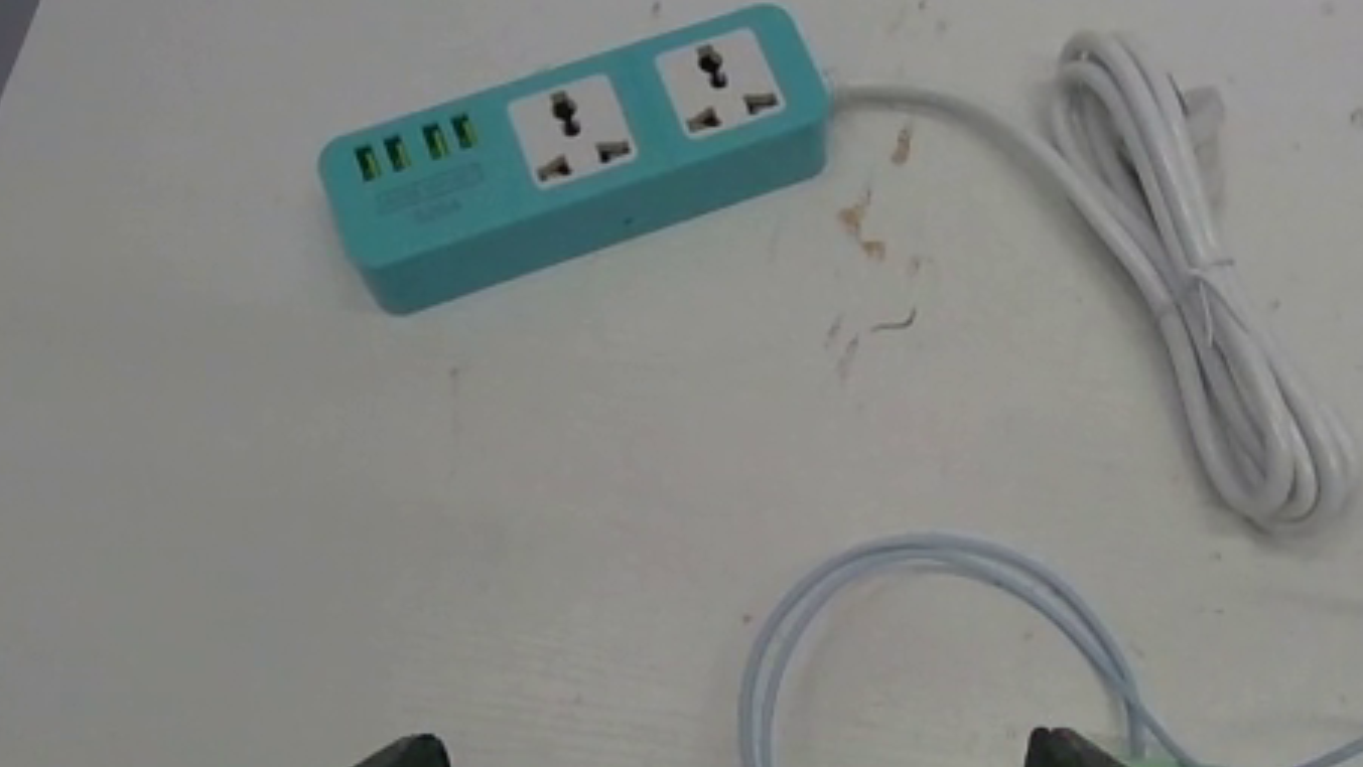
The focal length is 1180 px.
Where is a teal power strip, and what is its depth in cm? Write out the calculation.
Location: (472, 191)
Edge pixels: (343, 234), (816, 77)
Apparent size = sqrt((816 - 343)**2 + (234 - 77)**2) = 498 px
Physical size ~ 15.5 cm
Depth = focal length * physical size / apparent size = 1180 * 15.5 / 498 = 36.7 cm
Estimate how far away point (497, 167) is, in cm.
36.4
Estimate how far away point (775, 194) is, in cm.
39.7
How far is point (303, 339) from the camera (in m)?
0.38
